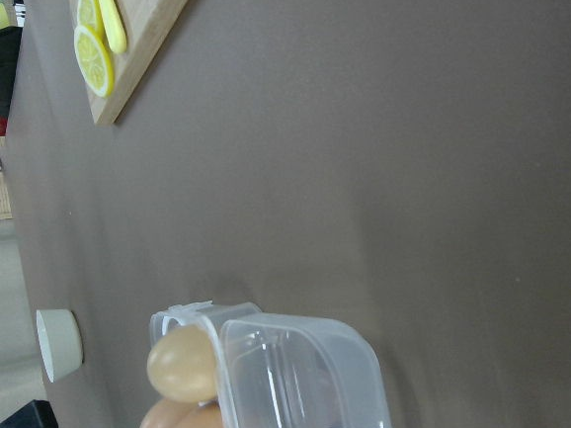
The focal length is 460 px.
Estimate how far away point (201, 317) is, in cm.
25.6
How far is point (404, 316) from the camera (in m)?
0.182
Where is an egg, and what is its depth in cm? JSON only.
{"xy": [181, 362], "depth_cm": 24.1}
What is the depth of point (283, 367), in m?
0.233
